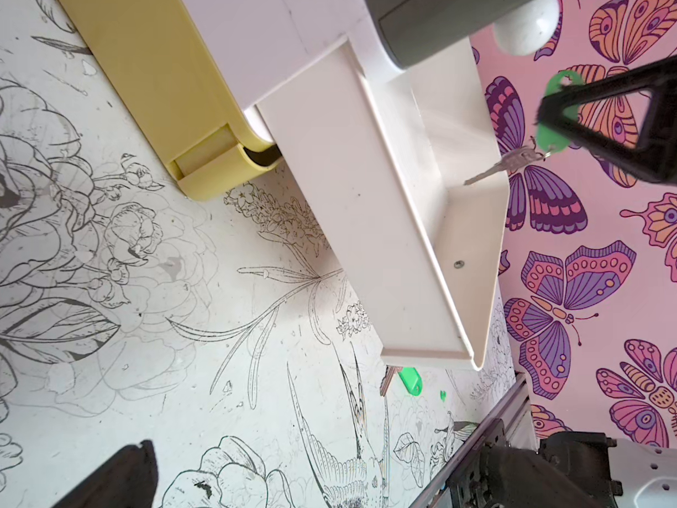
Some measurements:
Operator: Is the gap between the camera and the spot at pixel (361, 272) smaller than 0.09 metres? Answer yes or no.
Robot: No
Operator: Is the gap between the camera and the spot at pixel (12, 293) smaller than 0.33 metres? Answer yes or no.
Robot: Yes
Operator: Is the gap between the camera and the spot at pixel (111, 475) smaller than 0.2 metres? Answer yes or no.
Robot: Yes
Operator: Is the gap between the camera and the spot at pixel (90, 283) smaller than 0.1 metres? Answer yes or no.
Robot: No
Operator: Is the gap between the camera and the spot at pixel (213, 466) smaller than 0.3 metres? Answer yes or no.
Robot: Yes
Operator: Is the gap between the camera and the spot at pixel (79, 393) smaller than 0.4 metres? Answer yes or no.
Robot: Yes
